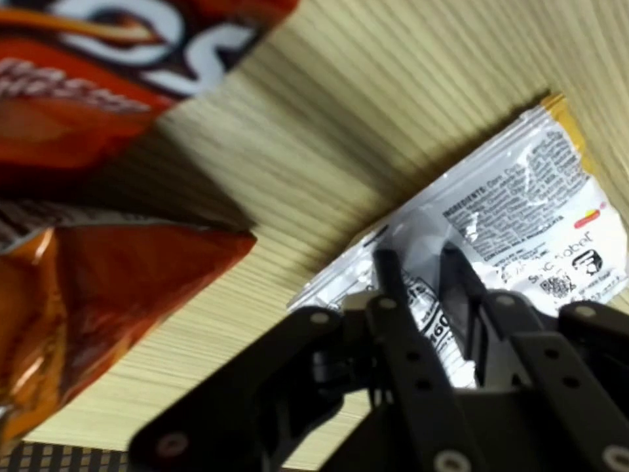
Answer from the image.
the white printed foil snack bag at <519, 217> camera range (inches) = 6.6
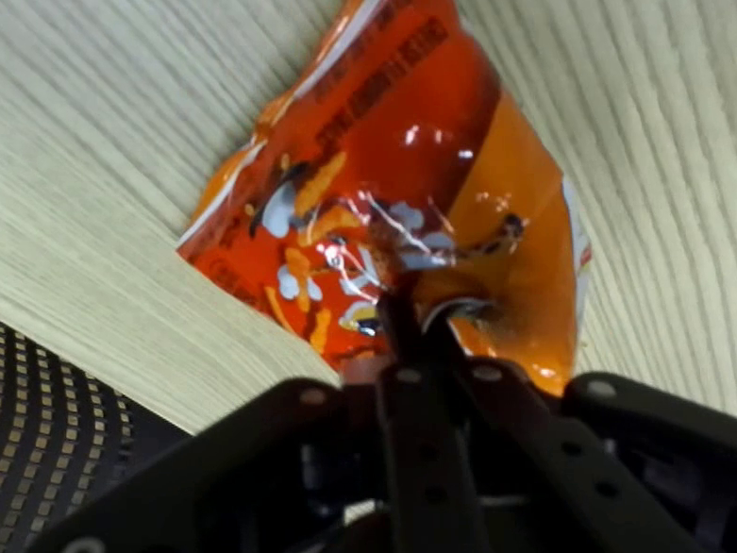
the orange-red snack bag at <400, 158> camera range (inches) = 5.6
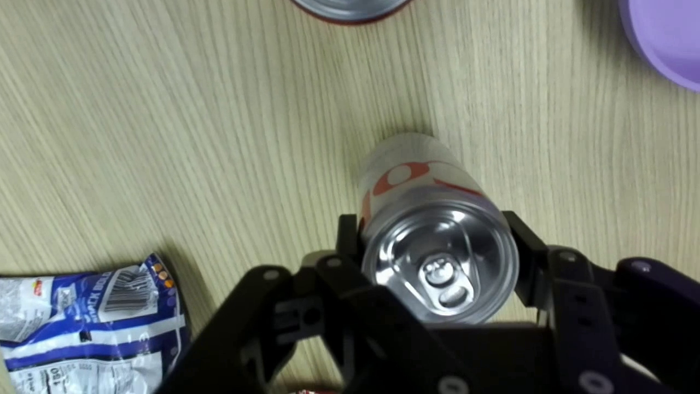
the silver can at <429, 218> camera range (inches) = 5.5
